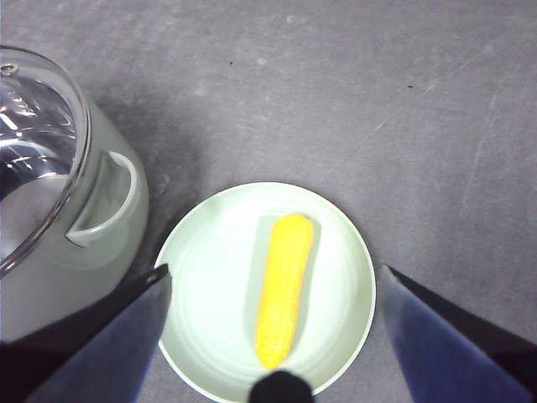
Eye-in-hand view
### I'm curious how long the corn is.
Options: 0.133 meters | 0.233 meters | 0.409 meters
0.133 meters

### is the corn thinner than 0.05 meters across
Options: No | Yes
Yes

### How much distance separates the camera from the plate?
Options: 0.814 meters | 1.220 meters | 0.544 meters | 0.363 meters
0.363 meters

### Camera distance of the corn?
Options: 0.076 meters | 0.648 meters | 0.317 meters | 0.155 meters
0.317 meters

